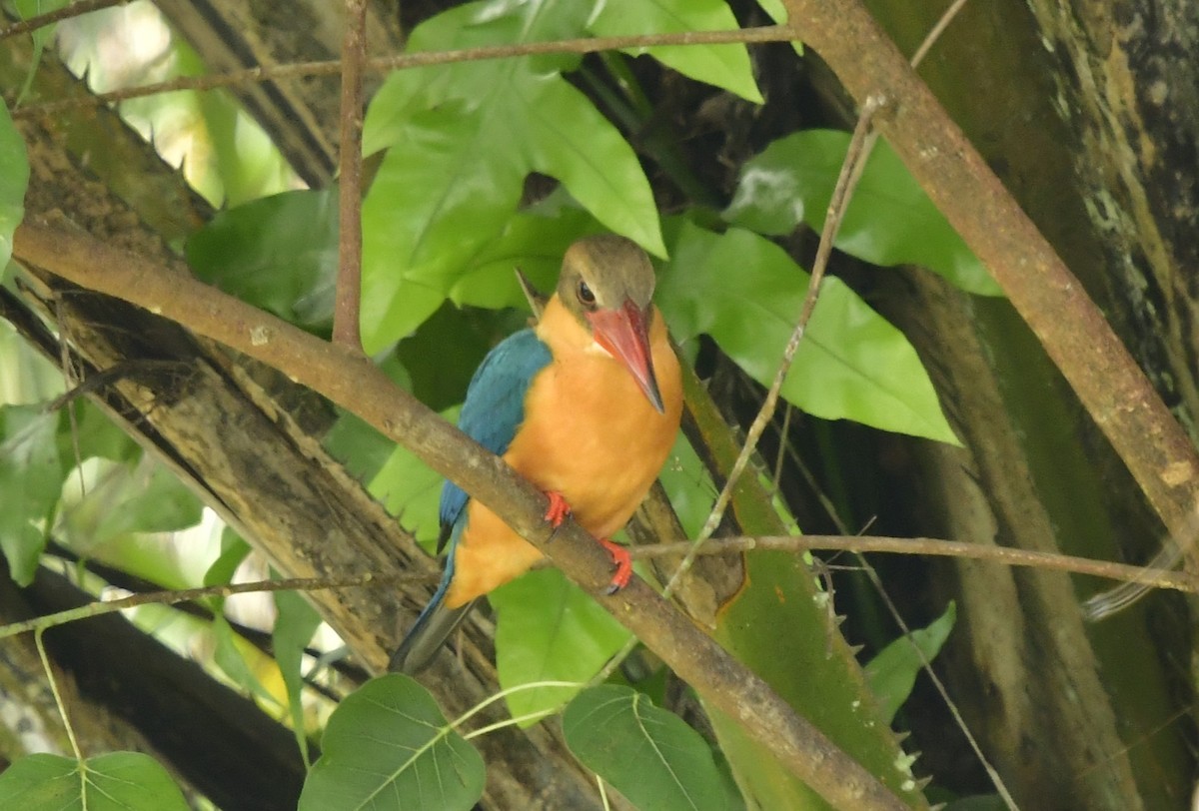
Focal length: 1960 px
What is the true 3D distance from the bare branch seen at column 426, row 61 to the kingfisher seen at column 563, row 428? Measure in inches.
12.8 in
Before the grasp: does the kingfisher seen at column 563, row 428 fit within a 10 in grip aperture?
yes
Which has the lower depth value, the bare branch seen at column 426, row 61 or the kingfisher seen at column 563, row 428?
the bare branch
